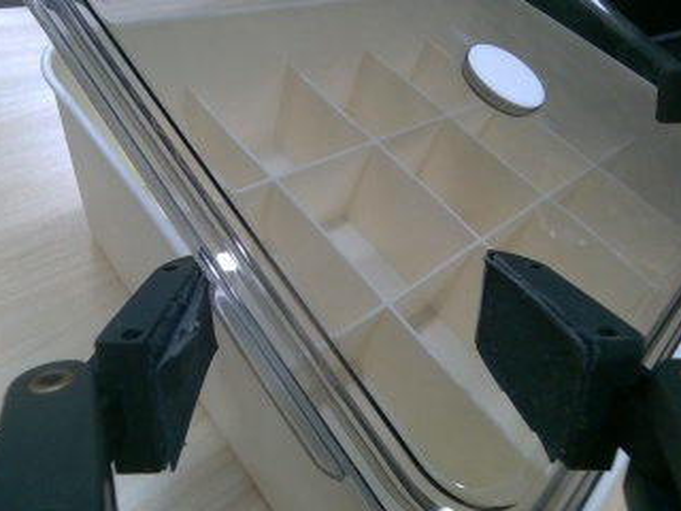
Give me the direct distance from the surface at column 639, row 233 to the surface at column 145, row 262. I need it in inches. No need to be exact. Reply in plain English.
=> About 10 in, straight-line.
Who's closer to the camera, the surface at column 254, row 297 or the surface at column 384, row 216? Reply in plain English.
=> The surface at column 254, row 297 sits closer.
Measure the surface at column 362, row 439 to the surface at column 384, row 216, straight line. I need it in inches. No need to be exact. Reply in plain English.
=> About 6 in.
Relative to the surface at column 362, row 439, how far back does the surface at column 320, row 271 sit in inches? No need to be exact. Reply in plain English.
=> Just about 4 in.
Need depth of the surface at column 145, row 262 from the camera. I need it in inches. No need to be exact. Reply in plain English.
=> The depth is 5 in.
